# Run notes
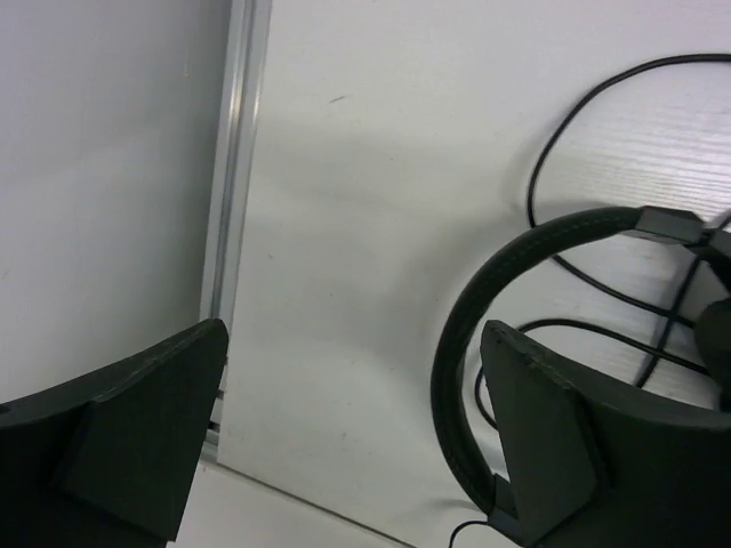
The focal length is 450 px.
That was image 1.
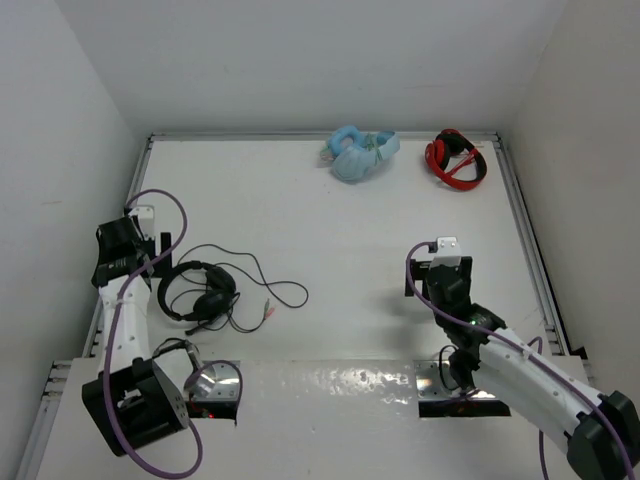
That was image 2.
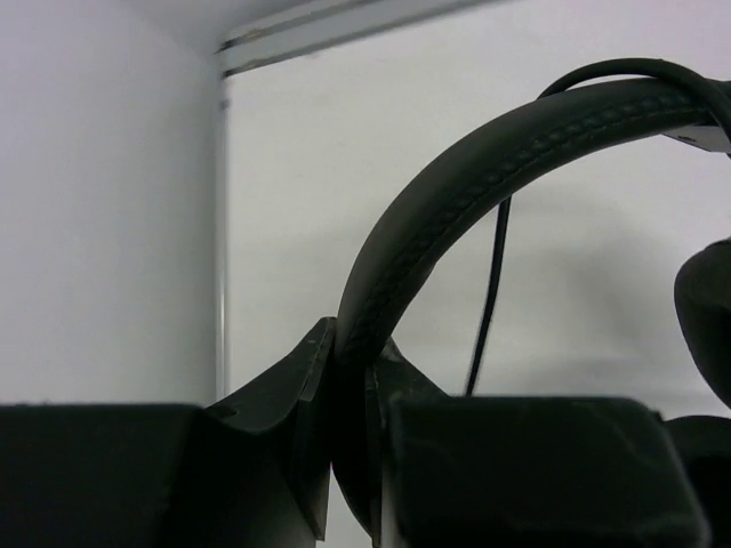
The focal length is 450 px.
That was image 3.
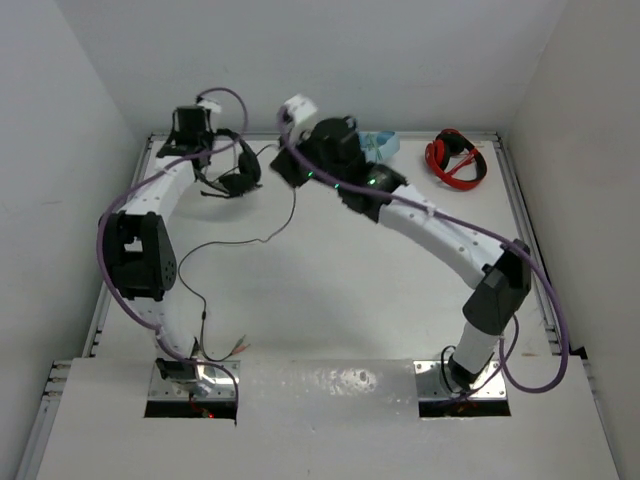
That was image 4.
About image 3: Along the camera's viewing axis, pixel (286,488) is 2 inches out.
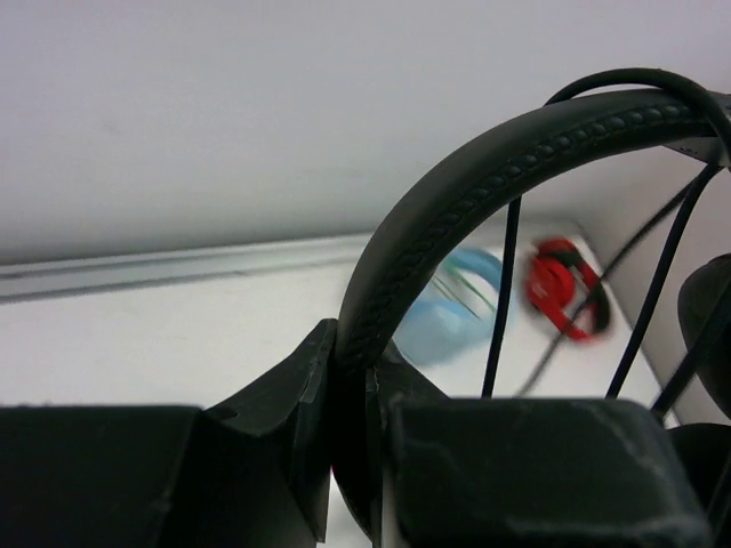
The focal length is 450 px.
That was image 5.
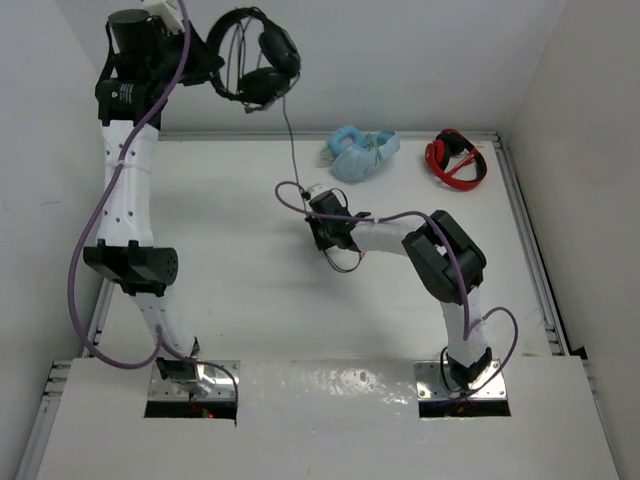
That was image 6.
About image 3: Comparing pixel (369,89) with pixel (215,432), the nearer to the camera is pixel (215,432).
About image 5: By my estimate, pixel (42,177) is 18 inches from the camera.
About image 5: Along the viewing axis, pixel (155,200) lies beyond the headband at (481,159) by 18 inches.
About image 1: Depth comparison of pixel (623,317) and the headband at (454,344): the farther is pixel (623,317).
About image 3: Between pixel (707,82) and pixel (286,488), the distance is 4 inches.
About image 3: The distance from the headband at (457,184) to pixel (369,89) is 11 inches.
